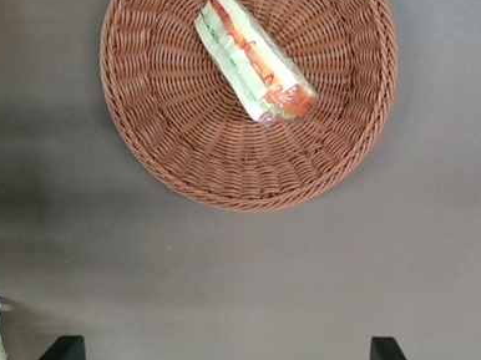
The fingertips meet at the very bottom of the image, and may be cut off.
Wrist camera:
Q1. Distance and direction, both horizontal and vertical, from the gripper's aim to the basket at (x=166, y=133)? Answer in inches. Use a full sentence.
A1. Pointing the fingers straight at the basket calls for a shift of 3.9 inches to the left and 2.0 inches up.

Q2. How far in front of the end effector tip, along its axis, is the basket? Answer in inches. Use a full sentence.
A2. Depth-wise, along the approach, the basket lies in front of the fingers by 15.2 inches.

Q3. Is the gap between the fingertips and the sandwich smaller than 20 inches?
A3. Yes.

